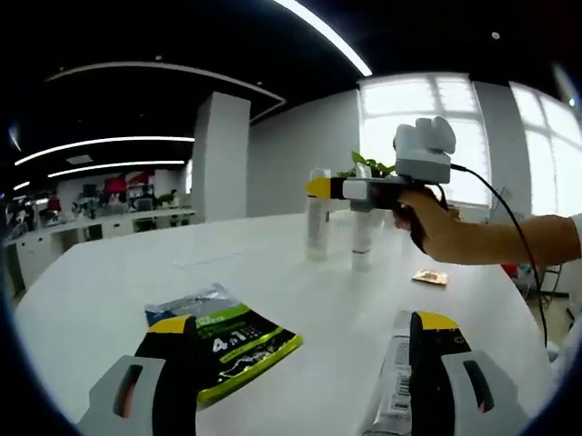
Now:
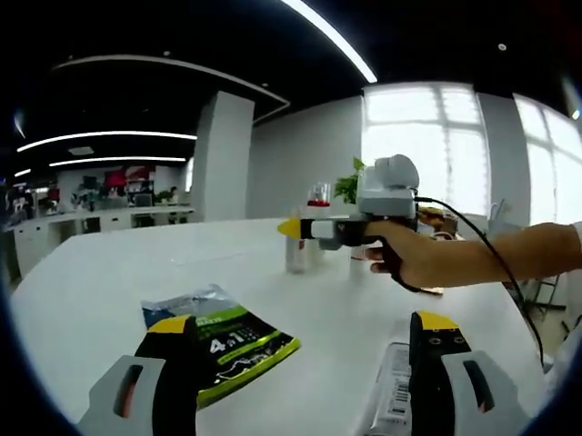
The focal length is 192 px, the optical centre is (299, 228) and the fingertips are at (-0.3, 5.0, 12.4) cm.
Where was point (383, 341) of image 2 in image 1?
[386, 333]
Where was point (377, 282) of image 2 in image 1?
[382, 275]
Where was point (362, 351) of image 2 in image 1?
[366, 346]
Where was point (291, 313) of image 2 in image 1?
[294, 311]
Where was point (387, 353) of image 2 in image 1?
[391, 346]
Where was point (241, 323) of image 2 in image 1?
[244, 322]
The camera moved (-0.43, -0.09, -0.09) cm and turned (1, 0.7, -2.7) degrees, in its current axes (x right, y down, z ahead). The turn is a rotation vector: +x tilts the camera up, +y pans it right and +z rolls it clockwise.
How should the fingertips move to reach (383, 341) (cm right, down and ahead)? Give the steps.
In image 1: (386, 333)
Lens distortion: too large to triangulate
Depth by eye ≈ 15.5 cm
Right of the camera ≈ 8.3 cm
Down from the camera ≈ 11.3 cm
From the fingertips = (right, down, depth) - fingertips = (8.3, 11.3, 15.5) - (-0.3, 5.0, 12.4) = (8.6, 6.3, 3.1) cm
Is that point where the fingertips would close? no
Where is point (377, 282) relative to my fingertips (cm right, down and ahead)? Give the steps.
In image 1: (382, 275)
Lens distortion: small
Corrected for the turn = (382, 275) rotated by (-1, -0.7, 2.7) degrees = (377, 282)
Disparity in x = 377 - 377 = 0 px, too small to triangulate
Depth by eye ≈ 30.5 cm
Right of the camera ≈ 13.6 cm
Down from the camera ≈ 9.3 cm
From the fingertips = (right, down, depth) - fingertips = (13.6, 9.3, 30.5) - (-0.3, 5.0, 12.4) = (13.9, 4.3, 18.1) cm
Is that point where the fingertips would close? no
